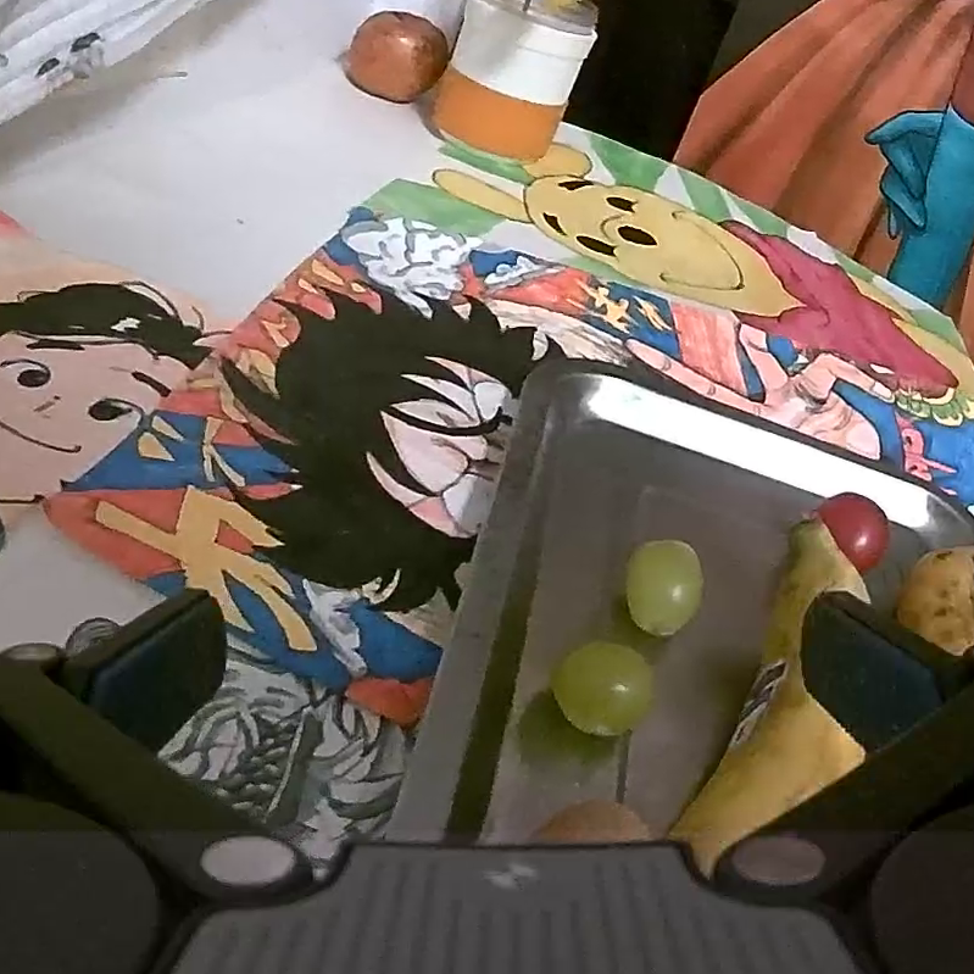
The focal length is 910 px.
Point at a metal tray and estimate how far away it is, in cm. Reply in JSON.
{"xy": [616, 461], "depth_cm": 32.5}
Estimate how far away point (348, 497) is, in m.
0.26
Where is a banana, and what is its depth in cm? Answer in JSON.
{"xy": [785, 752], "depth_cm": 19.3}
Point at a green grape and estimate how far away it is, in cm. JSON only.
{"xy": [602, 686], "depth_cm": 21.1}
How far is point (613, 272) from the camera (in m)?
0.44
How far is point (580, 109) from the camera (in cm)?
84.1
